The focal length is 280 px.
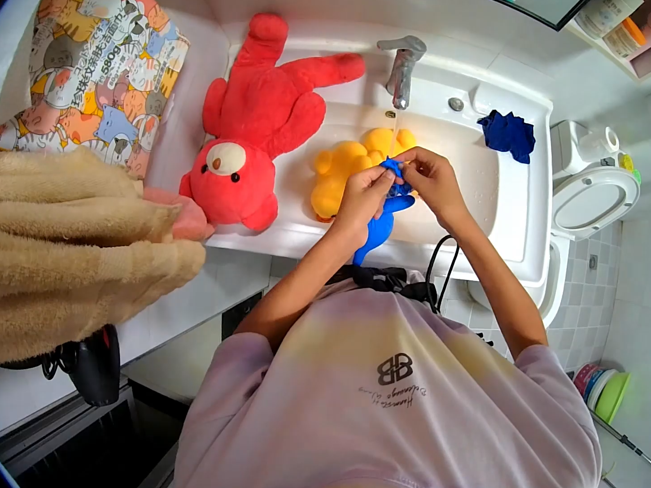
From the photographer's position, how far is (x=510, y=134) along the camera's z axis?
0.497 metres

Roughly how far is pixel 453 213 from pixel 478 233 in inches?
1.55

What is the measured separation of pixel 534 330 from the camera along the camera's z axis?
25.7cm

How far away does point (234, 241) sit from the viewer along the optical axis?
54.3 cm

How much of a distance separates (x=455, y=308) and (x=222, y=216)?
1.100 meters

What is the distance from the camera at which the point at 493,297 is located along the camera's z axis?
0.955 ft

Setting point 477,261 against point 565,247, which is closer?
point 477,261

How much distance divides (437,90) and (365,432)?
25.28 inches

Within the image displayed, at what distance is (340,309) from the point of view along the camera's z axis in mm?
322

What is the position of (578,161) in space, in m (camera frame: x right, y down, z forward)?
(0.678, -0.226, 0.482)

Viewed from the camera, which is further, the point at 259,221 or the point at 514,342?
the point at 259,221

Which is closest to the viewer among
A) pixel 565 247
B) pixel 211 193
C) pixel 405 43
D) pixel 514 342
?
pixel 514 342

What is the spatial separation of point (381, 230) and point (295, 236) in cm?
19.3

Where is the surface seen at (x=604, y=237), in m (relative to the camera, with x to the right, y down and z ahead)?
(1.854, -0.032, 1.130)

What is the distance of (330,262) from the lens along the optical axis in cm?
32.3

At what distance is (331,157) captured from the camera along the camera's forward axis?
58.7 centimetres

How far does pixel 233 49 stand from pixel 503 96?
2.109 feet

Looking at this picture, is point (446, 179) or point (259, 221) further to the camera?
point (259, 221)

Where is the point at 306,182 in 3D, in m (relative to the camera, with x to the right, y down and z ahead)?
(-0.047, -0.146, 0.646)

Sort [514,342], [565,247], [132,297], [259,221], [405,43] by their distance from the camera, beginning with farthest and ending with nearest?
[565,247], [259,221], [405,43], [514,342], [132,297]

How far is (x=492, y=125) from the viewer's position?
1.655 ft

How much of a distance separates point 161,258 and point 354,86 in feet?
1.842

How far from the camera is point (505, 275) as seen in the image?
28.2 centimetres
